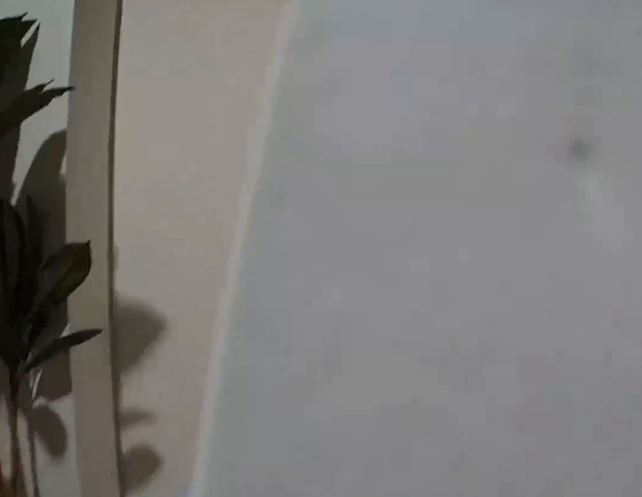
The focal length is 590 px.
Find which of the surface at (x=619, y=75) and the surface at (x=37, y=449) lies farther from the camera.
surface at (x=37, y=449)
